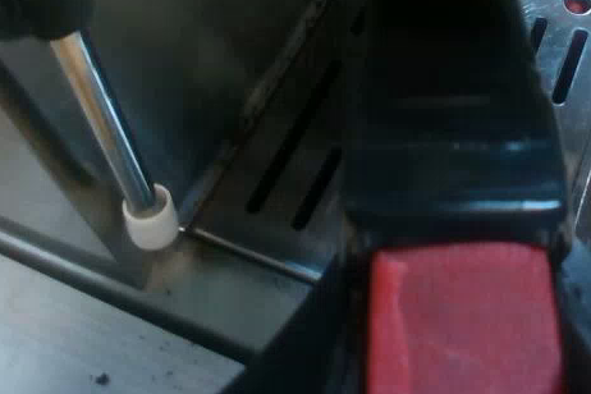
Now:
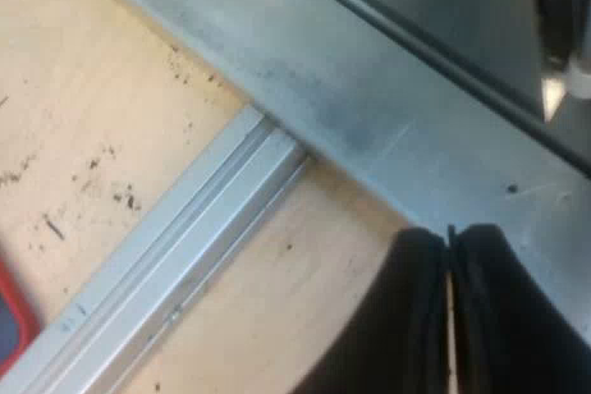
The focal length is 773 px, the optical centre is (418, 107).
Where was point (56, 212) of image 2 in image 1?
out of view
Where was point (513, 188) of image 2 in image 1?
[104, 379]
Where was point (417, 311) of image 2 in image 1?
on the gripper
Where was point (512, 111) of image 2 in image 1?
[99, 285]
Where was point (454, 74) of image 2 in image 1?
[26, 255]
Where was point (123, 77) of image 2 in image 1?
out of view
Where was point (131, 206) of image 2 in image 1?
out of view
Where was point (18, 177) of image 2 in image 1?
out of view
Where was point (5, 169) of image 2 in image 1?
out of view
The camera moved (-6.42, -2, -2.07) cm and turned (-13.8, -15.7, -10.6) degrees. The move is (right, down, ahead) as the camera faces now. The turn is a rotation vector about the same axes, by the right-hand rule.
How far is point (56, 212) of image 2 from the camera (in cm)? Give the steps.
Same point in image 1: out of view, so can't triangulate
Depth by eye ~ 33.4 cm
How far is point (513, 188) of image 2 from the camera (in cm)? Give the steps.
Same point in image 1: (104, 379)
Lens distortion: small
Without the rotation = (104, 379) rotated by (13.8, 15.7, 10.6) degrees = (316, 135)
Shift in x = 316 - 513 = -197 px
Pixels from centre = 316 - 418 = -102 px
Depth = (focal length * move right - pixels from centre * move ahead) / shift = (773 * (-6.42) - (-102) * (-2.07)) / (-197) = (-4962.66 - 211.14) / (-197) = -5173.8 / (-197) = 26.3 cm
